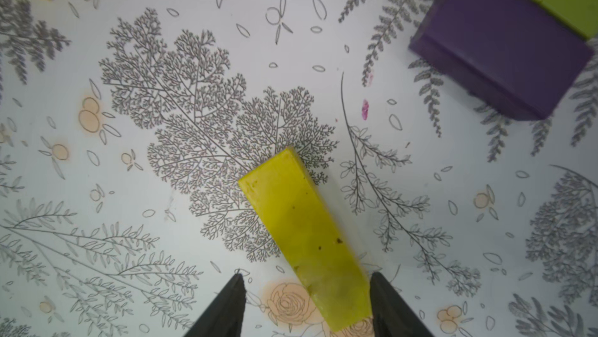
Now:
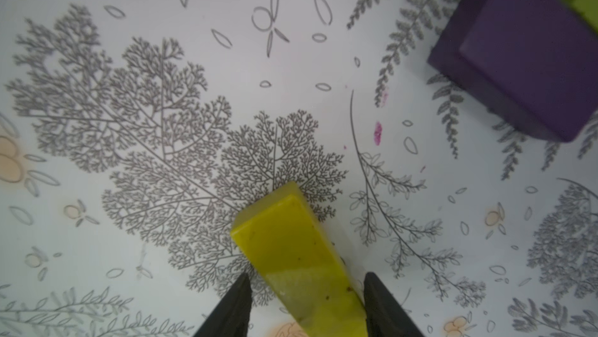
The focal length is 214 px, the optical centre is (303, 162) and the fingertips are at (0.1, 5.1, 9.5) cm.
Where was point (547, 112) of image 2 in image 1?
[516, 89]
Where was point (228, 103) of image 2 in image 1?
[244, 79]
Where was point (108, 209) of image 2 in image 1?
[151, 159]
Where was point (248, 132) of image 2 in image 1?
[258, 103]
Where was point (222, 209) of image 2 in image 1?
[234, 166]
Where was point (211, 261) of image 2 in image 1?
[222, 212]
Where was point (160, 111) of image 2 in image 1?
[195, 83]
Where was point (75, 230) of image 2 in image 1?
[126, 174]
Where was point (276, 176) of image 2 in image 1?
[278, 141]
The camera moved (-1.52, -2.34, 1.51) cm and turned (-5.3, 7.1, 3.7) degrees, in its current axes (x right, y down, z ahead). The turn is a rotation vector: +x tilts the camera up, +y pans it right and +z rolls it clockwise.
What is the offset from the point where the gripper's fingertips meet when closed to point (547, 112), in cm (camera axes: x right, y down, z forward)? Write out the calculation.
Same point in image 1: (516, 89)
Lens distortion: small
Corrected for the turn = (516, 89) rotated by (5.3, -7.1, -3.7) degrees = (470, 63)
Shift in x = 470 - 547 = -77 px
Pixels from centre = 470 - 303 = 167 px
Depth = (focal length · move right - pixels from centre · move ahead) / shift = (214 · (-1.52) - 167 · 1.51) / (-77) = (-325.28 - 252.17) / (-77) = -577.45 / (-77) = 7.5 cm
Right of the camera = (x - centre x) · depth / focal length = (547 - 303) · 7.5 / 214 = 8.6 cm
Down from the camera = (y - centre y) · depth / focal length = (112 - 162) · 7.5 / 214 = -1.8 cm
Offset = (right, down, depth) - fingertips = (8.6, -1.8, 7.5) - (0.1, 5.1, 9.5) = (8.5, -6.9, -2.0) cm
Would the fingertips close on that exact spot? no
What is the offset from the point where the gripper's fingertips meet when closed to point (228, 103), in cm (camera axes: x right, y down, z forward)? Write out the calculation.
Same point in image 1: (244, 79)
Lens distortion: small
Corrected for the turn = (244, 79) rotated by (5.3, -7.1, -3.7) degrees = (205, 56)
Shift in y = 56 - 103 = -47 px
Pixels from centre = 56 - 162 = -106 px
Depth = (focal length · move down - pixels from centre · move ahead) / shift = (214 · (-2.34) - (-106) · 1.51) / (-47) = (-500.76 - (-160.06)) / (-47) = -340.7 / (-47) = 7.2 cm
Right of the camera = (x - centre x) · depth / focal length = (228 - 303) · 7.2 / 214 = -2.5 cm
Down from the camera = (y - centre y) · depth / focal length = (103 - 162) · 7.2 / 214 = -2.0 cm
Offset = (right, down, depth) - fingertips = (-2.5, -2.0, 7.2) - (0.1, 5.1, 9.5) = (-2.6, -7.1, -2.3) cm
Would the fingertips close on that exact spot? no
